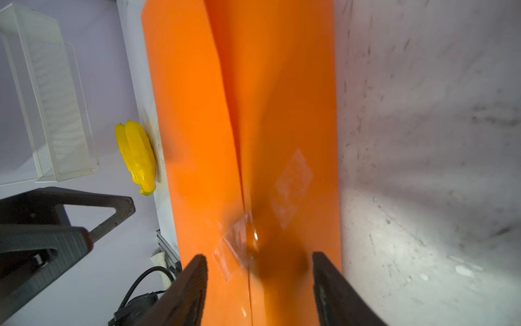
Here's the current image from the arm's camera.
How deep is the paper at (254, 98) relative to the fingertips, in the gripper's pointing direction? Tell me briefly. The paper at (254, 98): 2.5 cm.
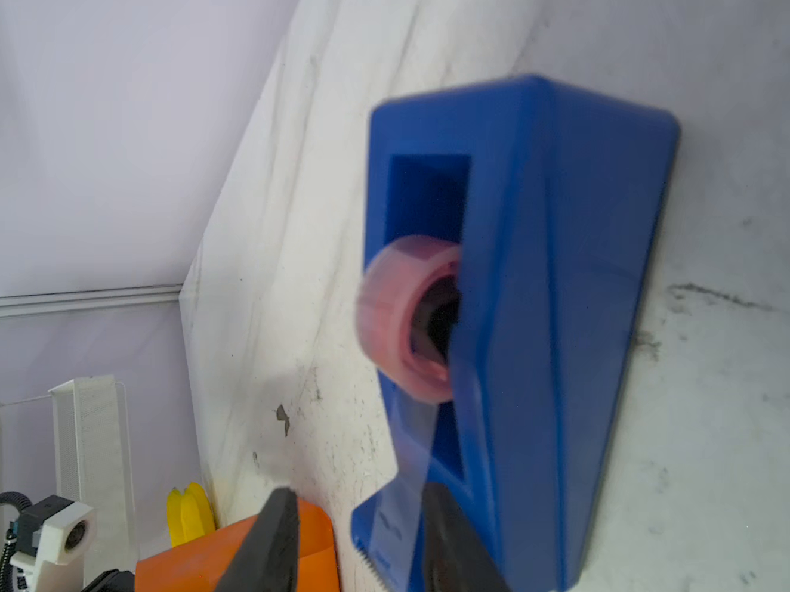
How deep is the blue tape dispenser at (563, 301) relative to the fingertips, in the gripper's pointing direction? Tell me briefly. The blue tape dispenser at (563, 301): 2.1 cm.
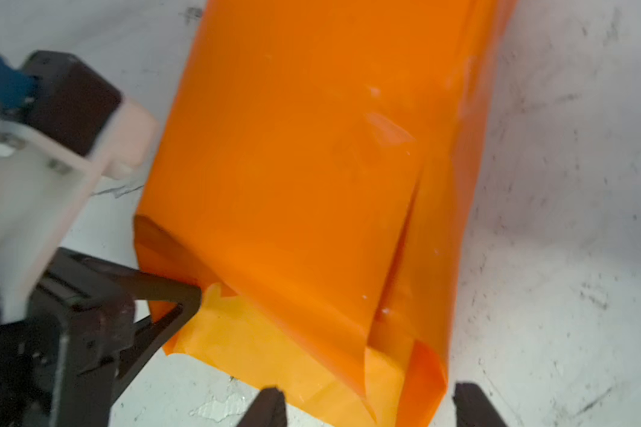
How deep is the paper at (325, 74) relative to the fingertips, in the gripper's pointing direction? Tell me briefly. The paper at (325, 74): 10.1 cm.
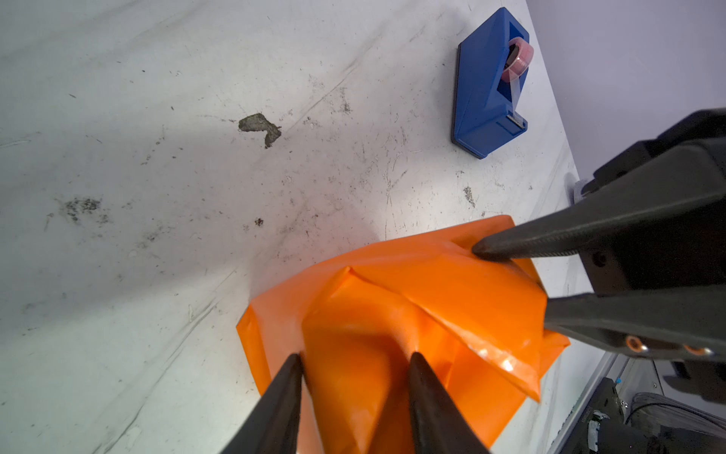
How deep is the tape dispenser at (487, 86) relative to the fingertips, in the gripper's pointing direction? Tell me briefly. The tape dispenser at (487, 86): 27.0 cm.
